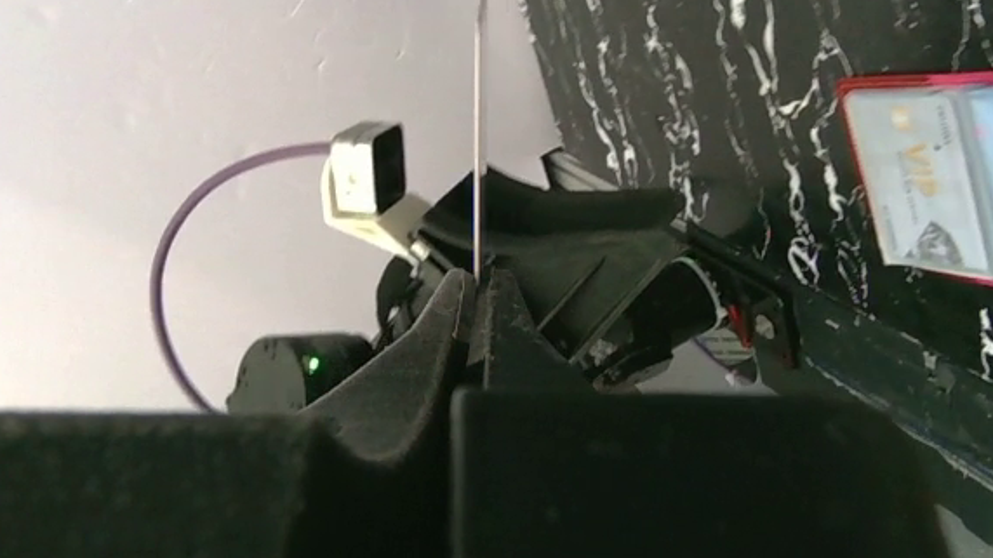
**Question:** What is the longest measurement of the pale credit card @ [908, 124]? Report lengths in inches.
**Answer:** 3.6 inches end to end.

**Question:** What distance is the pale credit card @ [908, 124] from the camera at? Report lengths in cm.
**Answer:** It's about 34.9 centimeters away.

